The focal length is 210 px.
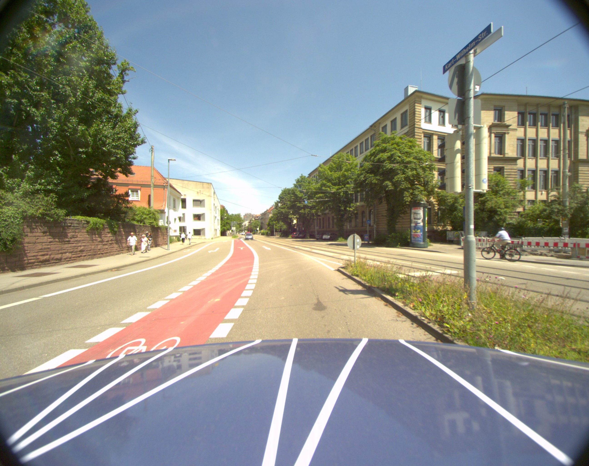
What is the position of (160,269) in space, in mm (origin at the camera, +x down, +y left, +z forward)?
(1758, 6927, 10619)

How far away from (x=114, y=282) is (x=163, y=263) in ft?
16.3

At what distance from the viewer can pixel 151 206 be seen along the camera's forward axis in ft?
71.5

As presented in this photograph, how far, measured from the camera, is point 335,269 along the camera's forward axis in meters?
8.96

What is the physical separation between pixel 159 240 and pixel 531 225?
37471 mm

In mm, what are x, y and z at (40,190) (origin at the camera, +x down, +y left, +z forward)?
(-2500, 14384, 11649)

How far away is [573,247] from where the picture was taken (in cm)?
1210

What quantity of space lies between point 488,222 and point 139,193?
1664 inches

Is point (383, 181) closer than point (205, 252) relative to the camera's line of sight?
No

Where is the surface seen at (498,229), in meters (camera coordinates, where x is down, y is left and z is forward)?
(-0.57, -20.62, 21.05)

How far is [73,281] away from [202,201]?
1778 inches

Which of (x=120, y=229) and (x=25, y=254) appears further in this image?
(x=120, y=229)

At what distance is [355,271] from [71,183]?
18365mm

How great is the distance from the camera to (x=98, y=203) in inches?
644

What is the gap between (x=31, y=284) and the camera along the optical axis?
23.9 ft

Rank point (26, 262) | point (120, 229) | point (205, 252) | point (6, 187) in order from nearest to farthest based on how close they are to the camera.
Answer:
1. point (26, 262)
2. point (6, 187)
3. point (120, 229)
4. point (205, 252)

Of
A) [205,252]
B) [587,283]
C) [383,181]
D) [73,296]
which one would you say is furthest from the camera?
[383,181]

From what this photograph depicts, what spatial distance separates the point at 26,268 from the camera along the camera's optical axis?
8.92 m

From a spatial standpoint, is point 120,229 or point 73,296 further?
point 120,229

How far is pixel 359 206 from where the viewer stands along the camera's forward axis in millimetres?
39309

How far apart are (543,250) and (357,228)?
25512 mm

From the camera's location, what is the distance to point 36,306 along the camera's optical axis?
5.34 meters

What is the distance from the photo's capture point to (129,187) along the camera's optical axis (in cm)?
2639
